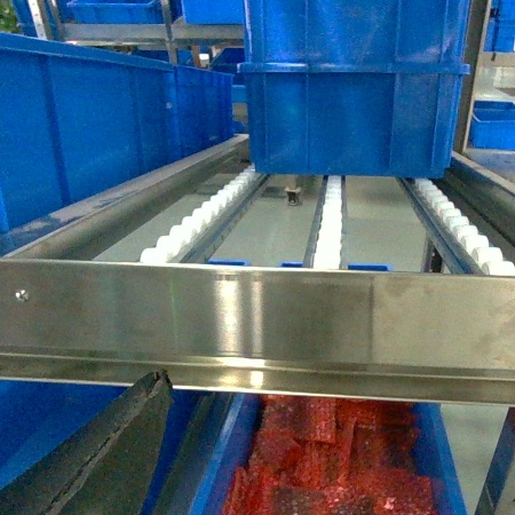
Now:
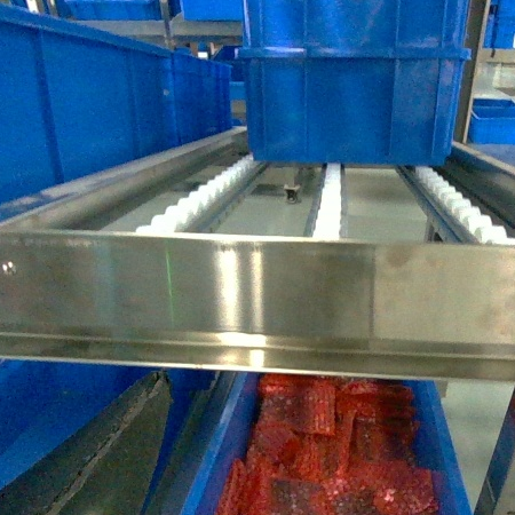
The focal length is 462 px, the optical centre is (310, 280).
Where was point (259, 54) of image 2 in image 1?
[260, 69]
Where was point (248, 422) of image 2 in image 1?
[251, 430]
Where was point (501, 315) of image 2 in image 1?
[495, 341]
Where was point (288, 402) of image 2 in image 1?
[290, 409]
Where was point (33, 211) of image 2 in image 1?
[43, 237]
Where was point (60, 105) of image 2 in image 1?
[67, 127]
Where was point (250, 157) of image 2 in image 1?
[251, 168]
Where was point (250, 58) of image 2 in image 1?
[251, 73]
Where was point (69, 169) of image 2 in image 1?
[75, 185]
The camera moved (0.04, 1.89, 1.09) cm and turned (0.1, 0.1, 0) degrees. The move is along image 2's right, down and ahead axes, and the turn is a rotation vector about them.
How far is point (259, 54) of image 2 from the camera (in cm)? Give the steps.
In image 1: (260, 69)
Lens distortion: small
Corrected for the turn = (260, 69) rotated by (-0.1, -0.1, 0) degrees = (259, 70)
Disparity in y = 70 - 54 = 16 px
Pixels from centre = 70 - 280 = -210 px
Depth = (focal length * move down - pixels from centre * move ahead) / disparity = (462 * 1.89 - (-210) * 1.09) / 16 = (873.18 - (-228.9)) / 16 = 1102.08 / 16 = 68.9 cm
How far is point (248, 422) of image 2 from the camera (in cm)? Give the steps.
In image 1: (251, 430)
Lens distortion: small
Corrected for the turn = (251, 430) rotated by (-0.1, -0.1, 0) degrees = (250, 431)
Disparity in y = 431 - 422 = 9 px, too small to triangulate
Estimated depth: about 81.4 cm
